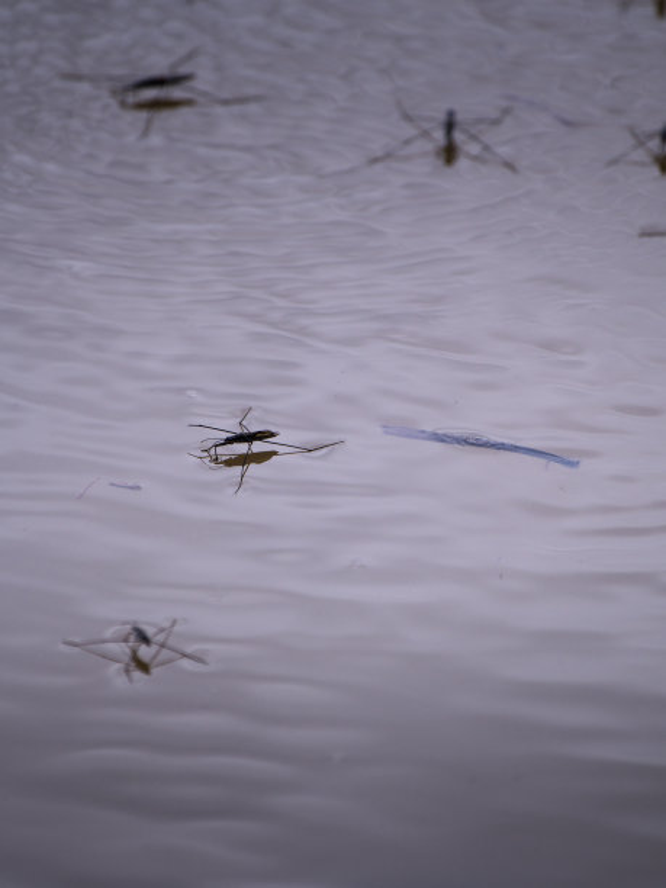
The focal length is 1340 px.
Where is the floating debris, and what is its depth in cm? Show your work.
Location: (478, 443)
Edge pixels: (382, 427), (579, 462)
Apparent size = sqrt((579 - 382)^2 + (462 - 427)^2) = 200 px
Real size ≈ 3.0 cm
Depth = focal length * real size / apparent size = 1340 * 3.0 / 200 = 20.1 cm
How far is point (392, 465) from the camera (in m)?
0.20
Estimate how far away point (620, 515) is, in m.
0.19
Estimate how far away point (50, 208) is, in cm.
28.5
